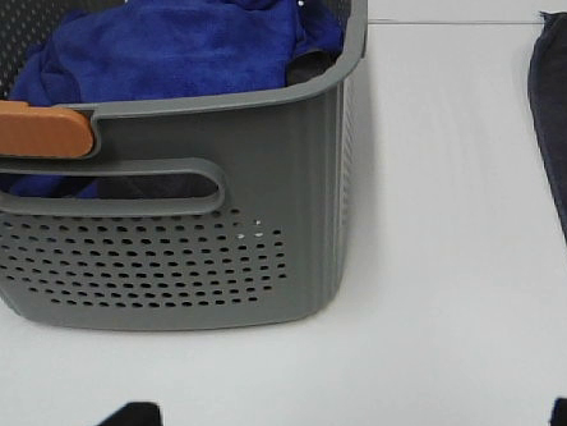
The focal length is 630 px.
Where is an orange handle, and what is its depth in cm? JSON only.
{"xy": [19, 128], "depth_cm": 27.8}
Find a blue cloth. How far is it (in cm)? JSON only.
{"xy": [167, 53], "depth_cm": 45.9}
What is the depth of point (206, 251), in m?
0.366
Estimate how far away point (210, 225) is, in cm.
34.5
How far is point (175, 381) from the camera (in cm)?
41.0
